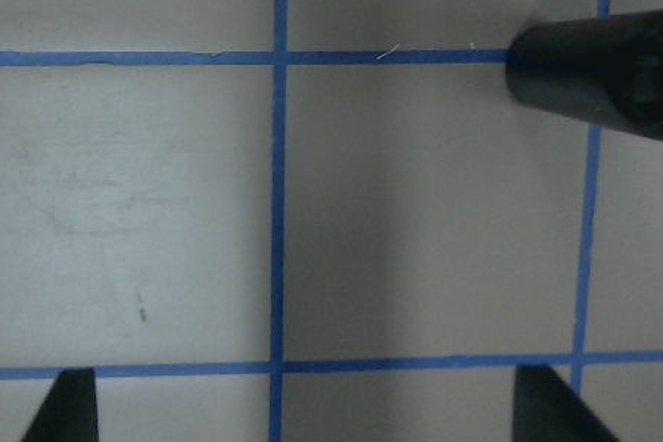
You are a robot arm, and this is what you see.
The camera sees the bottle @ 634,72 at a depth of 36 centimetres.
In the gripper frame, the vertical correction needed to align with the bottle @ 634,72 is 7 centimetres up.
The left/right gap between the gripper fingers and the bottle @ 634,72 measures 19 centimetres to the right.
